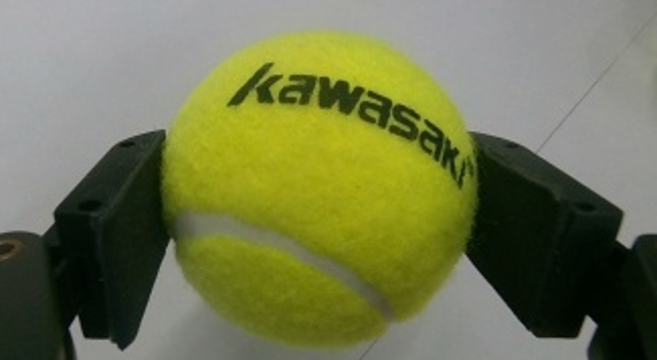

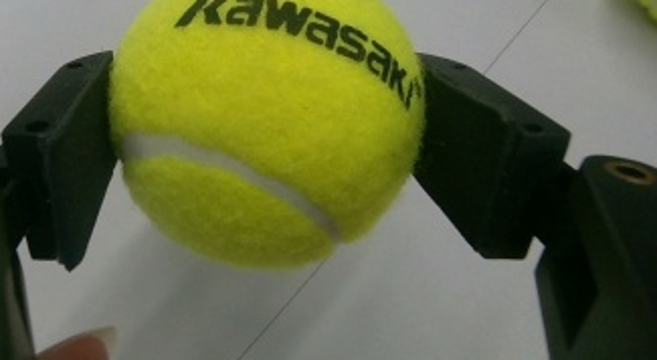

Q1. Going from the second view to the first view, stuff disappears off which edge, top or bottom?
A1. bottom

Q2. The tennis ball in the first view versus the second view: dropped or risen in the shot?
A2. dropped

